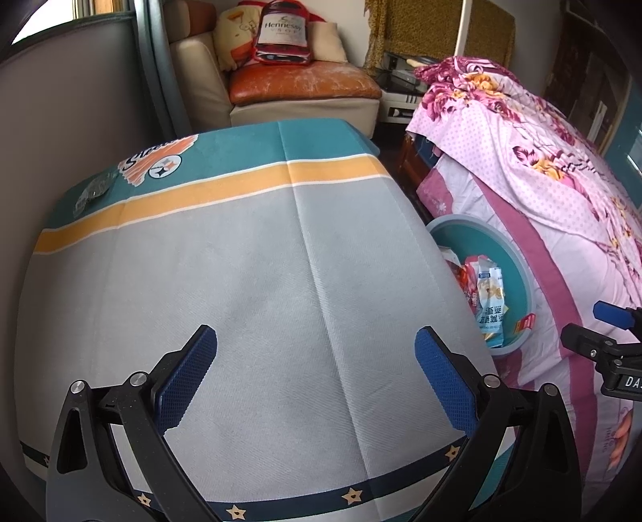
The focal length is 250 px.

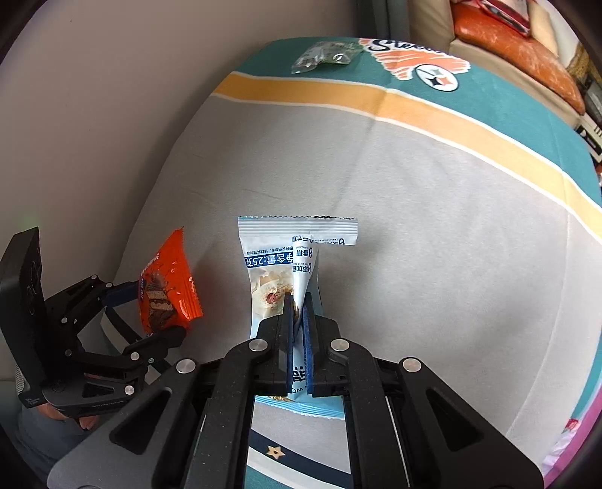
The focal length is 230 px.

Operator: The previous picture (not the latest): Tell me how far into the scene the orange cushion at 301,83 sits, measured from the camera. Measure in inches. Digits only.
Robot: 31.1
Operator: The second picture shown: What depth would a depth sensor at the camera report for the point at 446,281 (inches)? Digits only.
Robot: 5.7
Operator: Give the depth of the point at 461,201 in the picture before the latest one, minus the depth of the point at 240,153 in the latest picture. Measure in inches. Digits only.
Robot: 11.5
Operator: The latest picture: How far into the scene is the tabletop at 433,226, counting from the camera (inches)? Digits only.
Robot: 6.2
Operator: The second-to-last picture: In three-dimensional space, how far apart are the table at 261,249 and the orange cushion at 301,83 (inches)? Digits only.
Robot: 34.7
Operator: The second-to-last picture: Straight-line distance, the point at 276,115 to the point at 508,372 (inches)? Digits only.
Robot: 43.8
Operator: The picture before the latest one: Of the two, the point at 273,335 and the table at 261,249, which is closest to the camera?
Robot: point at 273,335
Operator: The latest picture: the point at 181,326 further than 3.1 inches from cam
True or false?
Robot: True.
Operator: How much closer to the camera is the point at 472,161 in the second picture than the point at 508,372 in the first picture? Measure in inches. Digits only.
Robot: 8.2
